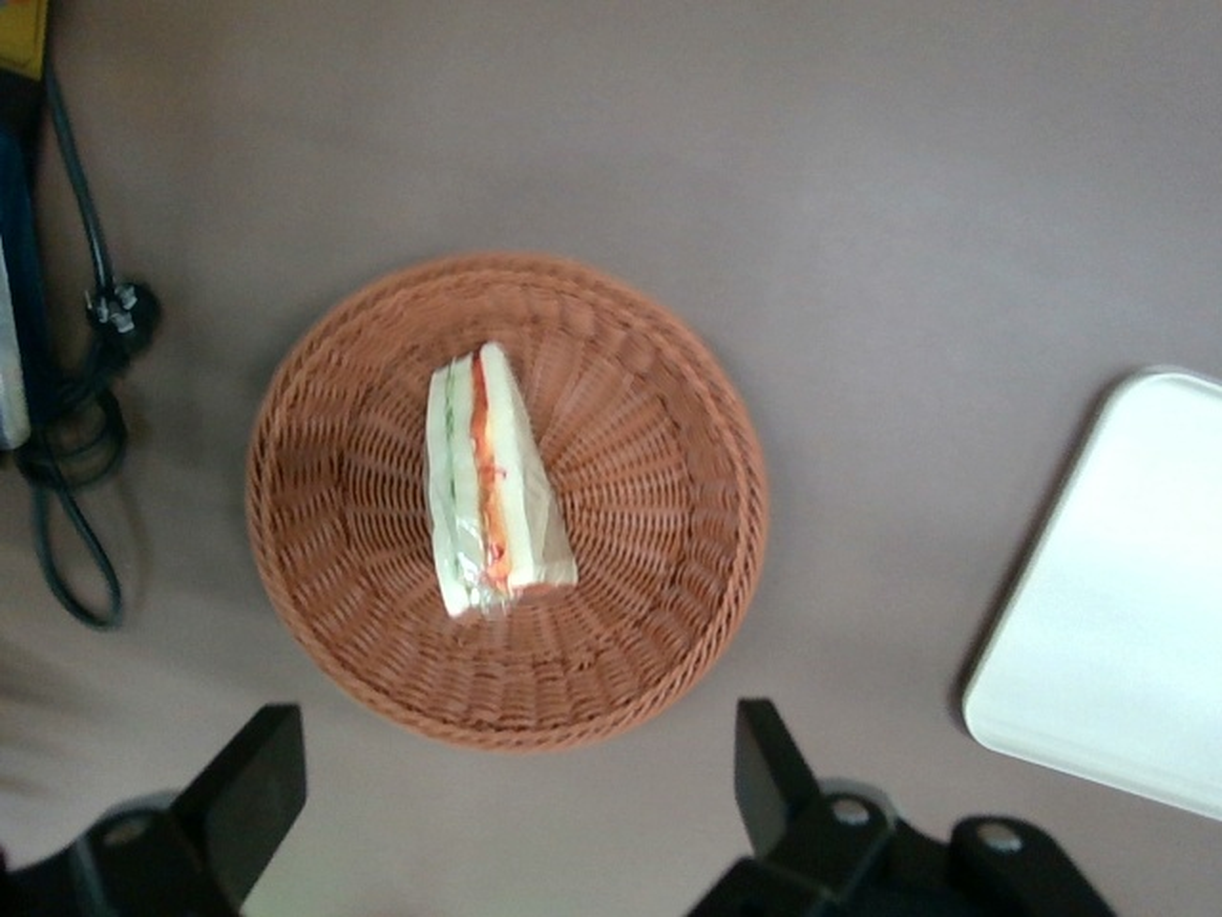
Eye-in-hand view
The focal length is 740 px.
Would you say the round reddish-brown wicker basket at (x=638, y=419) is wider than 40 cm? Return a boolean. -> False
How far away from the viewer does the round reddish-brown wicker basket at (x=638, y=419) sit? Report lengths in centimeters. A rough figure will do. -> 44
